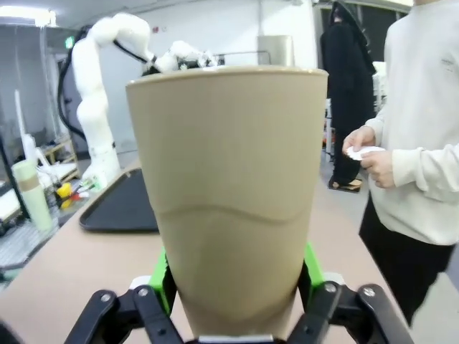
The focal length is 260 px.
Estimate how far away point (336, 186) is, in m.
2.560
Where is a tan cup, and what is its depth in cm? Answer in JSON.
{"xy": [228, 136], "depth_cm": 6.9}
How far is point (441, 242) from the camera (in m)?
0.428
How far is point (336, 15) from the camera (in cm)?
197.6
